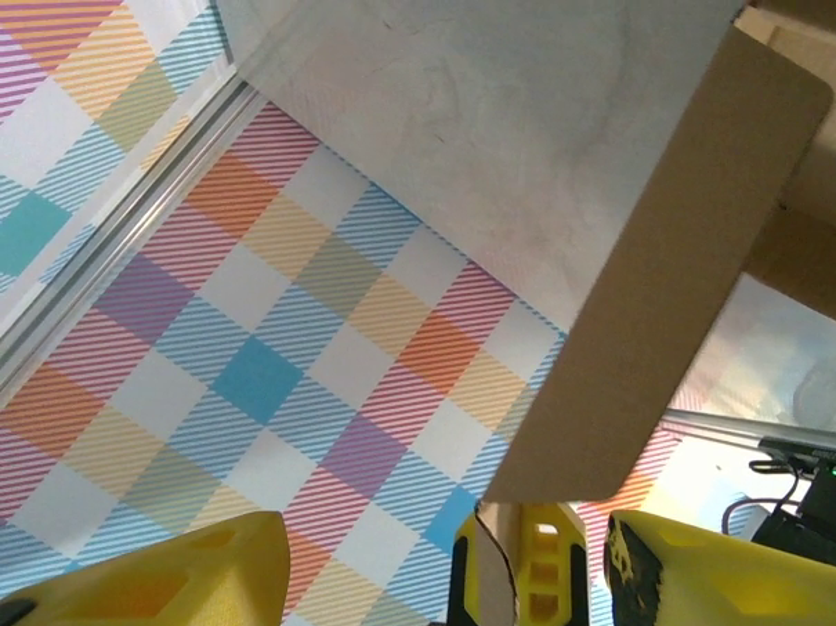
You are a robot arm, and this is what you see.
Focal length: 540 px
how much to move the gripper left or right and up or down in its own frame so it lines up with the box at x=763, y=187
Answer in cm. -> To center the box at x=763, y=187 on the tool axis, the gripper moves 7.4 centimetres right and 4.8 centimetres up.
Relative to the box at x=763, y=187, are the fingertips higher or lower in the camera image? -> The fingertips are lower in the camera image.
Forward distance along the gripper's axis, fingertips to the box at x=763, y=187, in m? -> Ignoring sideways offset, the box at x=763, y=187 is ahead of the fingertips along the gripper's pointing direction by 0.059 metres.
